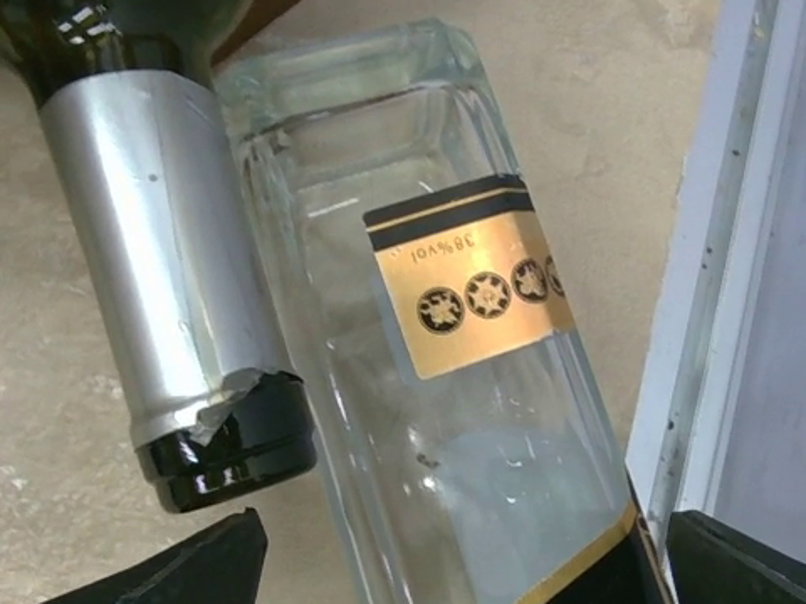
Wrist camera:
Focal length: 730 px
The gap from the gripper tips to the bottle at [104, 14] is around 0.110 metres.
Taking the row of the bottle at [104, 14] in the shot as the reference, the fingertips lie below it.
